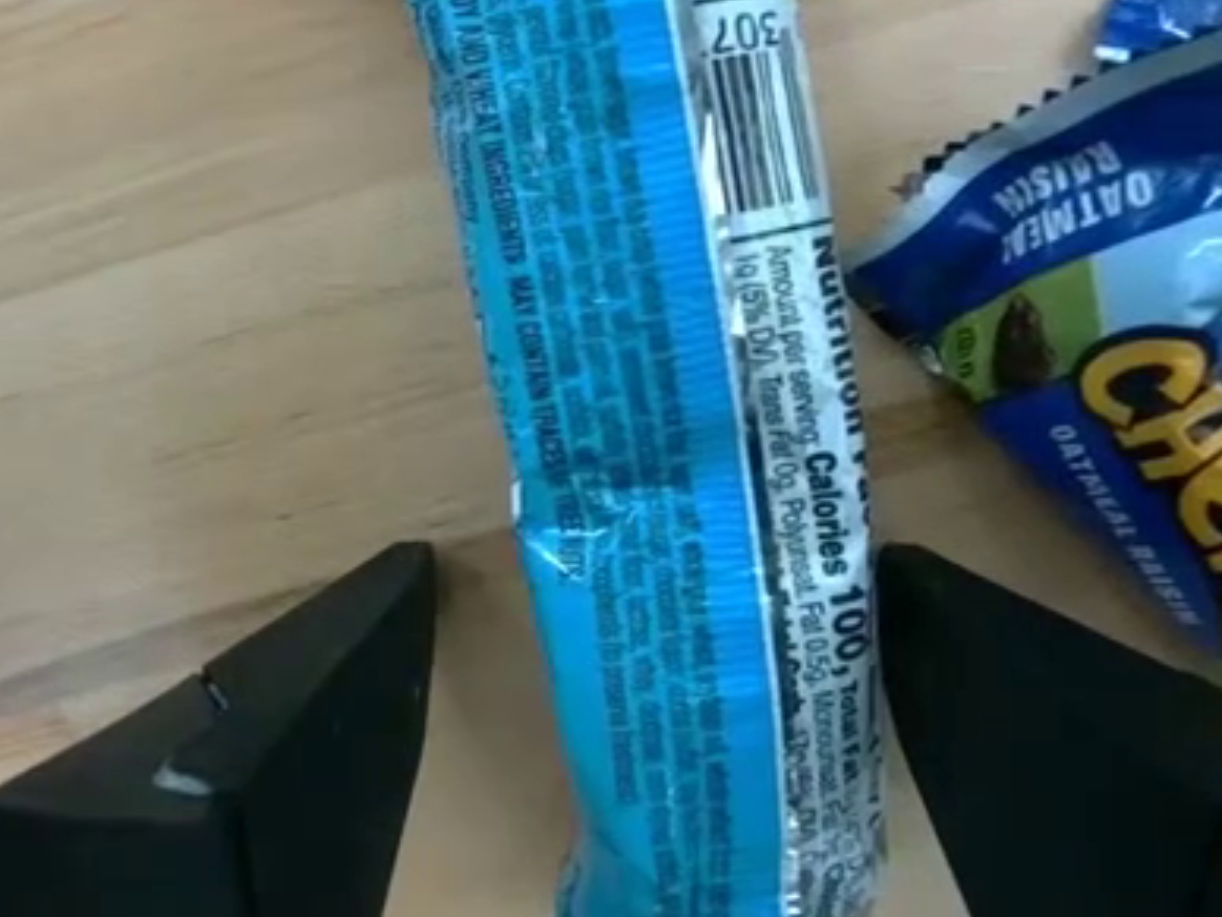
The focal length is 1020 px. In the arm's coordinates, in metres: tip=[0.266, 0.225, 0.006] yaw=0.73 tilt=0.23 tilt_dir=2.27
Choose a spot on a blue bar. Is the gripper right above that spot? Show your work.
Blue bar: pixel (647, 373)
Going straight down, the gripper lands at: (657, 587)
Offset right in the picture: about -0.002 m
Offset up in the picture: about 0.025 m
Picture right, in the arm's axes = (cos(yaw), sin(yaw)) = (cos(0.73), sin(0.73)) = (0.745, 0.667)
Picture up, in the arm's axes = (-sin(yaw), cos(yaw)) = (-0.667, 0.745)
Move = offset right * picture right + offset up * picture up = -0.002 * (0.745, 0.667) + 0.025 * (-0.667, 0.745) = (-0.018, 0.017) m
New position = tip + move = (0.266, 0.225) + (-0.018, 0.017) = (0.248, 0.242) m
Distance to move = sqrt((-0.018)^2 + 0.017^2) = 0.025 m
Lined up (within 0.02 m)? 0.025 >= 0.02, so no
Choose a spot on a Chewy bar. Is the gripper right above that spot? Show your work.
Chewy bar: pixel (1154, 433)
Going straight down, the gripper lands at: (657, 587)
Offset right in the picture: about 0.039 m
Offset up in the picture: about 0.020 m
Picture right, in the arm's axes = (cos(yaw), sin(yaw)) = (cos(0.73), sin(0.73)) = (0.745, 0.667)
Picture up, in the arm's axes = (-sin(yaw), cos(yaw)) = (-0.667, 0.745)
Move = offset right * picture right + offset up * picture up = 0.039 * (0.745, 0.667) + 0.020 * (-0.667, 0.745) = (0.016, 0.041) m
New position = tip + move = (0.266, 0.225) + (0.016, 0.041) = (0.282, 0.266) m
Distance to move = sqrt(0.016^2 + 0.041^2) = 0.044 m
Lined up (within 0.02 m)? 0.044 >= 0.02, so no
